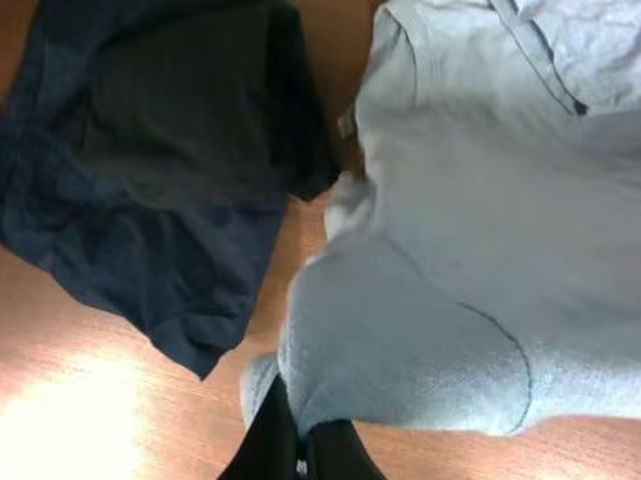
Camera distance of the surface at (198, 107)? Roughly is fine. Write numbers in words. -> Three hundred eleven millimetres.
Camera distance of the surface at (194, 136)? Roughly is fine. Write numbers in words. -> Three hundred seventeen millimetres.
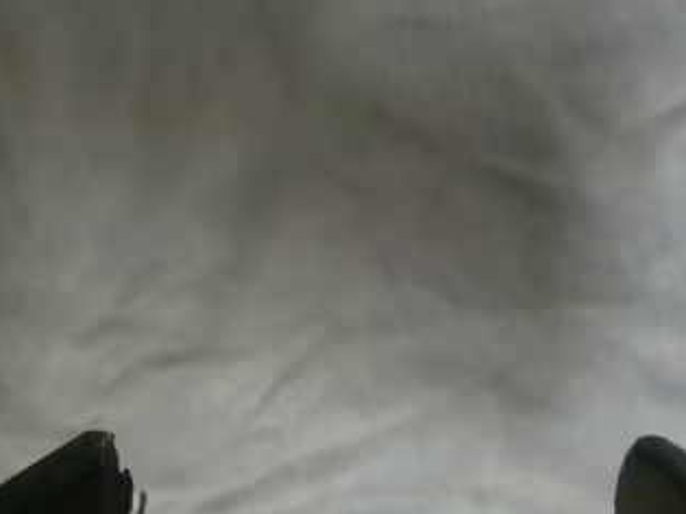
Camera distance of the surface at (375, 512)? Roughly is fine. Write numbers in words. -> One hundred seventy-five millimetres.
Camera distance of the surface at (236, 181)? Roughly is fine. Write numbers in words. -> One hundred seventy-four millimetres.
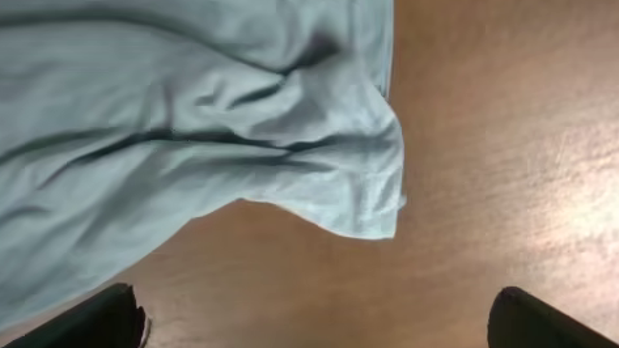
Camera distance of the surface at (373, 138)? Roughly is fine. Write numbers in words. -> Two hundred forty-two millimetres.
Camera distance of the surface at (465, 224)? Roughly is fine. Write numbers in words. -> Two hundred fifty-four millimetres.
